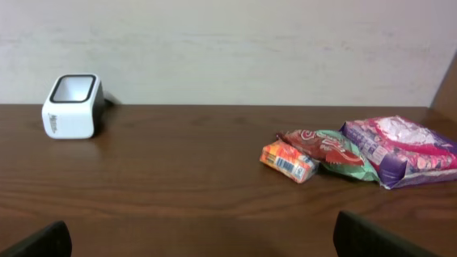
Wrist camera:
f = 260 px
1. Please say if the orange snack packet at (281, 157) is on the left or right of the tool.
right
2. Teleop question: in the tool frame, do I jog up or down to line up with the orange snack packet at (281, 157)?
down
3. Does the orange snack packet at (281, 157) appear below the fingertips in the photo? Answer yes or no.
no
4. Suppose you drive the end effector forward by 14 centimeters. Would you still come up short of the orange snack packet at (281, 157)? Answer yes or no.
yes
